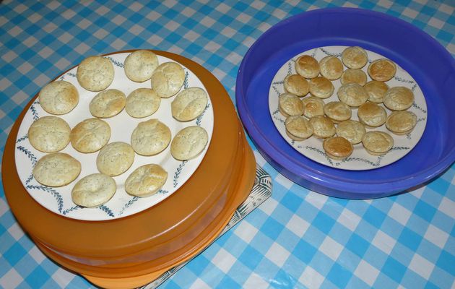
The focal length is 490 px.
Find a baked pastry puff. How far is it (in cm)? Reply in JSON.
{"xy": [337, 147], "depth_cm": 75.0}
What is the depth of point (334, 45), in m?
0.909
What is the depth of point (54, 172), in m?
0.630
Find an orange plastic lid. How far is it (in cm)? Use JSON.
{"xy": [152, 222], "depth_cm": 60.6}
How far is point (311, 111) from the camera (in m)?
0.813
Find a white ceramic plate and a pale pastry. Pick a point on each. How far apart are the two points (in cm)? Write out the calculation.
White ceramic plate: pixel (118, 135), depth ≈ 69.3 cm
Pale pastry: pixel (56, 169), depth ≈ 63.3 cm
Difference across the image ≈ 8.0 cm
Depth difference = 69.3 - 63.3 = 6.0 cm
Straight-line distance = √(difference across the image² + depth difference²) = √(8.0² + 6.0²) = 10.0 cm
